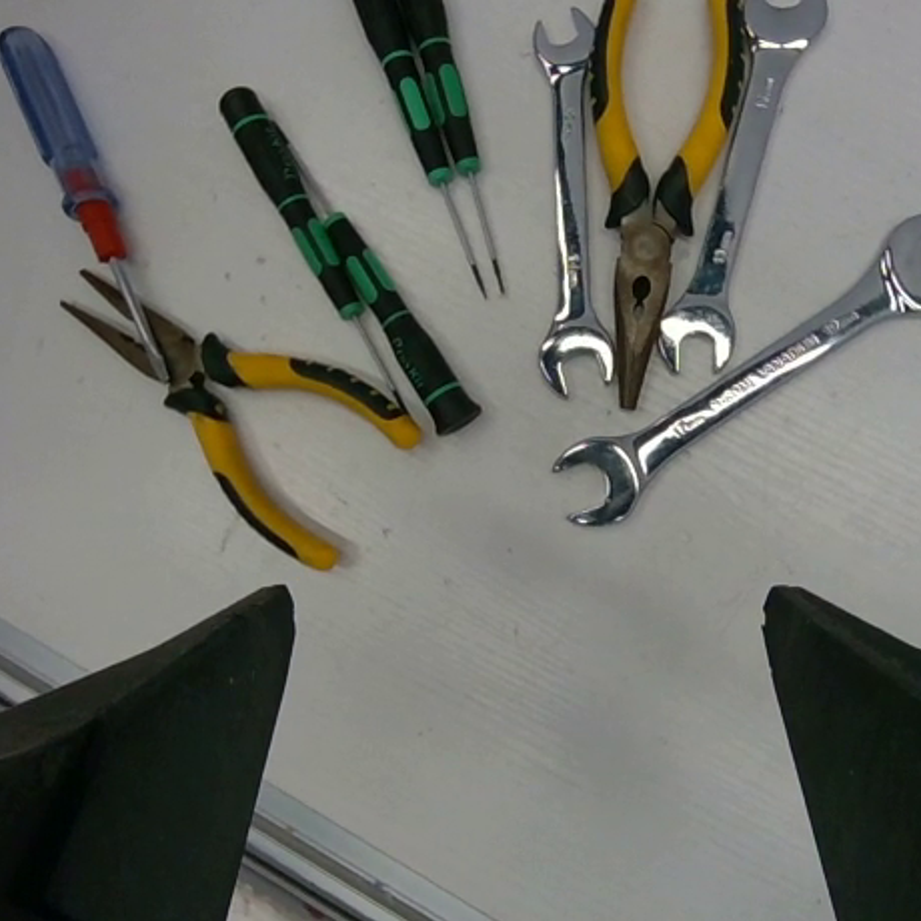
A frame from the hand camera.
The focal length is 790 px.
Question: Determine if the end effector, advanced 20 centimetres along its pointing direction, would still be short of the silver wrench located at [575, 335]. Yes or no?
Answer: no

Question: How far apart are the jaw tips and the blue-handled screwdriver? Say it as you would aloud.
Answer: thirty-two centimetres

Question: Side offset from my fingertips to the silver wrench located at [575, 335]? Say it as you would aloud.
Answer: two centimetres right

